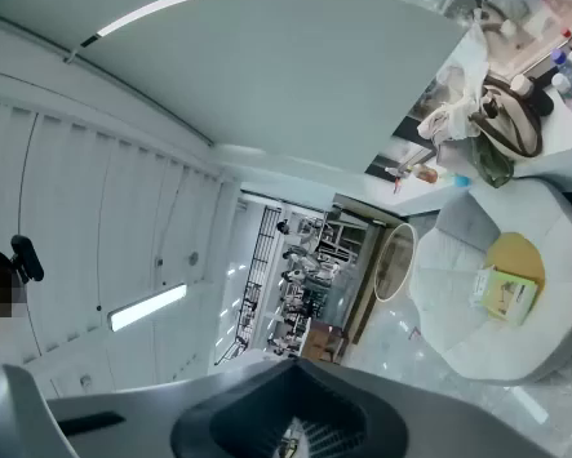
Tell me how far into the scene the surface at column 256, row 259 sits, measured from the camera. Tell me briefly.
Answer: It's 17.6ft away.
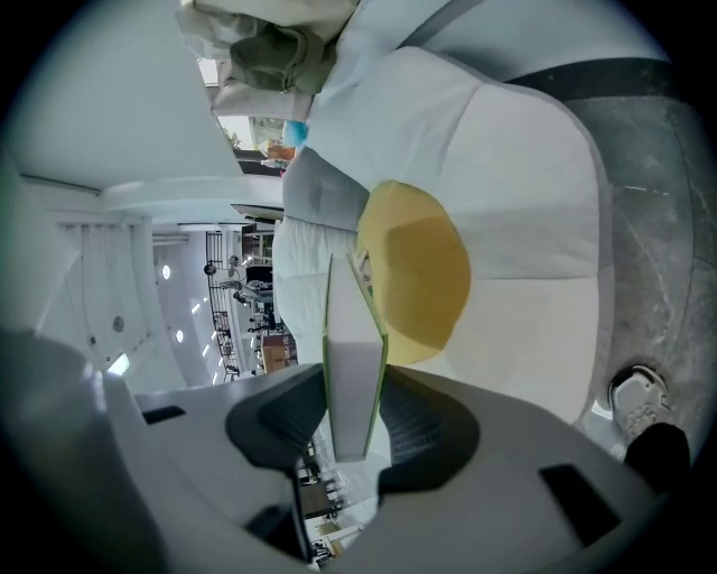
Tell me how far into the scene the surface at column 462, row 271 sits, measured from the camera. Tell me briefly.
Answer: It's 0.6ft away.
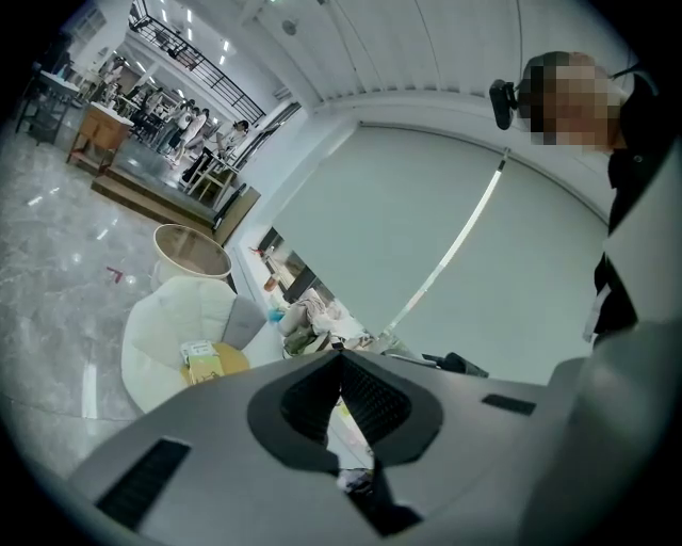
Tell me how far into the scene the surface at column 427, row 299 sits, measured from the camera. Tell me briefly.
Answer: It's 2.8ft away.
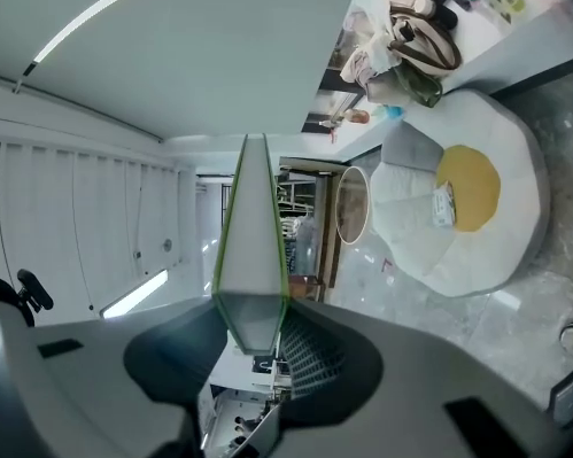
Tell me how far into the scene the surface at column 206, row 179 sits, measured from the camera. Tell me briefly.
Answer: It's 16.6ft away.
